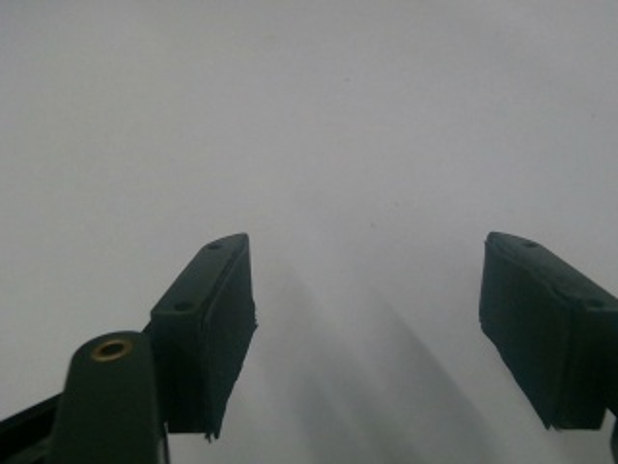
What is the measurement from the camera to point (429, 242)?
144 millimetres

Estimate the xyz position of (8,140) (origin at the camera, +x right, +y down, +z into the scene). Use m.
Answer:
(-0.134, -0.041, 0.194)

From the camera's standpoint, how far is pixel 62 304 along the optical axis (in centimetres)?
14.3

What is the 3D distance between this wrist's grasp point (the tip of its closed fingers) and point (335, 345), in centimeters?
3.2

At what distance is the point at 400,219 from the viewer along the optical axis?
0.151 meters

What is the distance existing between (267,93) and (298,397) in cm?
13.9

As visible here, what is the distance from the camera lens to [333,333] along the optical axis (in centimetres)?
12.8

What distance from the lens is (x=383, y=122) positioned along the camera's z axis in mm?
181

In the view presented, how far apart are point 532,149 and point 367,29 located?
0.373 feet

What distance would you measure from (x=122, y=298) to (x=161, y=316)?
8.4 cm

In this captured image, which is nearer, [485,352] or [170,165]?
[485,352]

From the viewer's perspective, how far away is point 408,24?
22.6 cm

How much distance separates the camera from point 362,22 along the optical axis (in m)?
0.231

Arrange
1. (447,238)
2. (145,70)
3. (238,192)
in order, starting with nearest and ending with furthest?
1. (447,238)
2. (238,192)
3. (145,70)

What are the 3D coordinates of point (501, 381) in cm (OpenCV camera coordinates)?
(5.4, 4.2, 11.5)

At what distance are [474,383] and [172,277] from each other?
0.330 feet

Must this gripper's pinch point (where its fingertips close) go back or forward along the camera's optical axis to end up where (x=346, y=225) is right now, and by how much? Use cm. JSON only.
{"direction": "forward", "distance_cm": 3.9}

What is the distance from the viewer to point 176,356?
0.067m

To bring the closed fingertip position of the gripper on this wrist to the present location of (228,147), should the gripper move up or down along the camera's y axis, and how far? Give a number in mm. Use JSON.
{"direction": "up", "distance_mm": 42}

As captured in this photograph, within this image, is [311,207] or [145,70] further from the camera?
[145,70]

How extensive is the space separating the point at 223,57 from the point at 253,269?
0.132m

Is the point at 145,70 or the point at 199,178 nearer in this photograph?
the point at 199,178

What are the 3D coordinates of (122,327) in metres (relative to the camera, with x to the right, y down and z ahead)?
(-0.059, 0.030, 0.135)

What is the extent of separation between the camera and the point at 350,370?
4.76 inches

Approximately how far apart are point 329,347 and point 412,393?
0.089 ft

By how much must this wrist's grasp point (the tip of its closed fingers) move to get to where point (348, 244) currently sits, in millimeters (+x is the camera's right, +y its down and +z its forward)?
(-1, -2, 35)

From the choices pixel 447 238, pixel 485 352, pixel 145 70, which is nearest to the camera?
pixel 485 352
